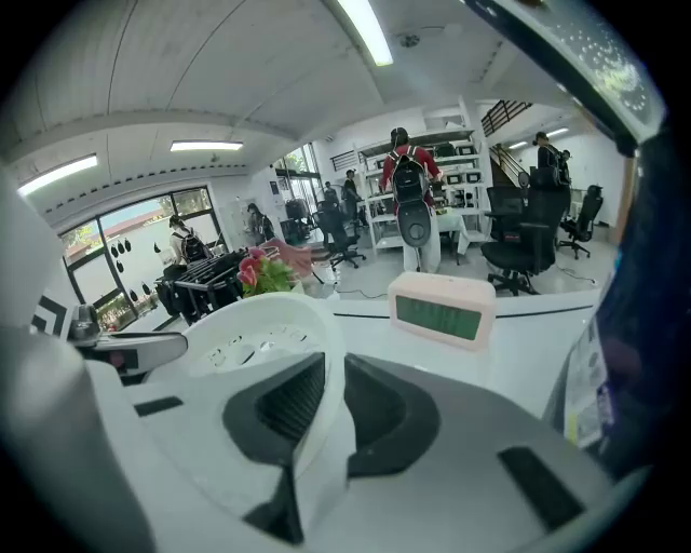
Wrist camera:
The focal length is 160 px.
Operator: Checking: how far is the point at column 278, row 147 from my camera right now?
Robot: The distance between the lens and the point at column 278, row 147 is 3.07m.
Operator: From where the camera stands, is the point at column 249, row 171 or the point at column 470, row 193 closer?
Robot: Comparing the point at column 249, row 171 with the point at column 470, row 193, the nearer to the camera is the point at column 470, row 193.
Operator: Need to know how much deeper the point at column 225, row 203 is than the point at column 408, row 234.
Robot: From the camera, the point at column 225, row 203 is more distant than the point at column 408, row 234 by 1.88m.
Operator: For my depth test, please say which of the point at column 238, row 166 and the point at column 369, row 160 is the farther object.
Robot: As for the point at column 238, row 166 and the point at column 369, row 160, the farther away is the point at column 238, row 166.
